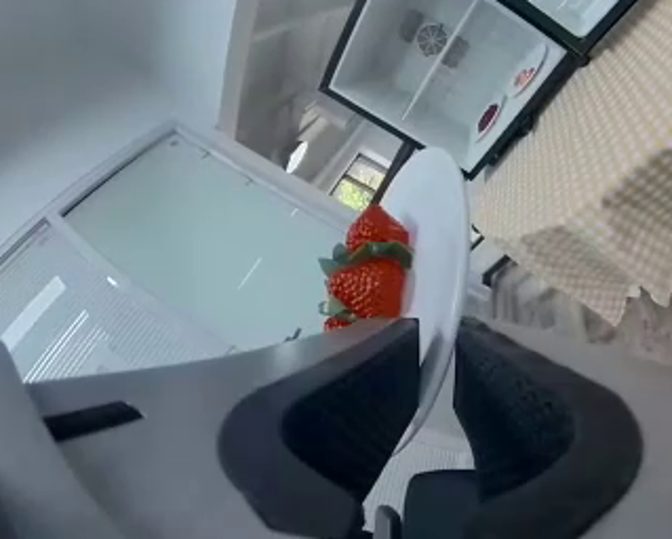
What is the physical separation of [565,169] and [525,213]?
0.111 metres

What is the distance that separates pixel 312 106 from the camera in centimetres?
464.8

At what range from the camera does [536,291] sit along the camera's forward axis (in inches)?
57.33

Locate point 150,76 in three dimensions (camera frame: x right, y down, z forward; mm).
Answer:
(-1471, -1277, 2063)

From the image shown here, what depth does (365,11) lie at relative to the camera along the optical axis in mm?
521

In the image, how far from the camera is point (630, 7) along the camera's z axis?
24.3cm

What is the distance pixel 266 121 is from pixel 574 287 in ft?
15.512

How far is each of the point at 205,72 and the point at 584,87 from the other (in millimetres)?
2122

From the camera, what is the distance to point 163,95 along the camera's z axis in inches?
79.61

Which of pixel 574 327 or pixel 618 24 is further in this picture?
pixel 574 327

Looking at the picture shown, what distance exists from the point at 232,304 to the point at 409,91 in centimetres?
127.1

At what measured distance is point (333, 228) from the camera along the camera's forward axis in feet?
6.571

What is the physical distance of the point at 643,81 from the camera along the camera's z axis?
24.2cm

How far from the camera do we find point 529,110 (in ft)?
1.755

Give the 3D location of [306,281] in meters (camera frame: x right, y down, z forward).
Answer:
(-0.156, 0.062, 1.793)

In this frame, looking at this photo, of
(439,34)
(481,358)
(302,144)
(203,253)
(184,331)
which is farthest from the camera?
(302,144)

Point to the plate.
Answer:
[430, 249]

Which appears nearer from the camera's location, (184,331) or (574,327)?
(574,327)
